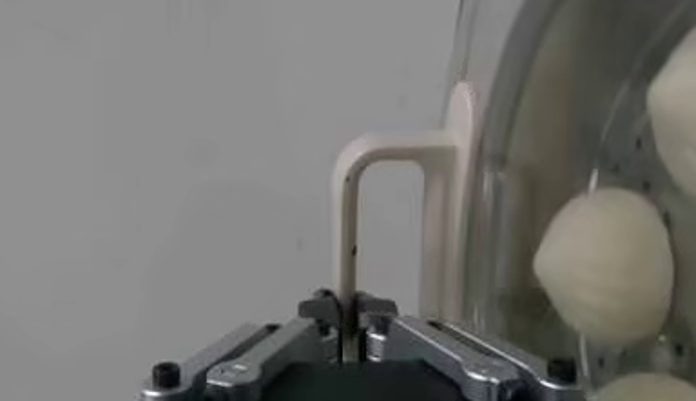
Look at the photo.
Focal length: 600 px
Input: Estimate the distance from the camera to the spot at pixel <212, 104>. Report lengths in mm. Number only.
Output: 533
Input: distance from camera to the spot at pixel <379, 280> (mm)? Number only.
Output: 593
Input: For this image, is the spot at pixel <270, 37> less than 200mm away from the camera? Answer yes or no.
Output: no
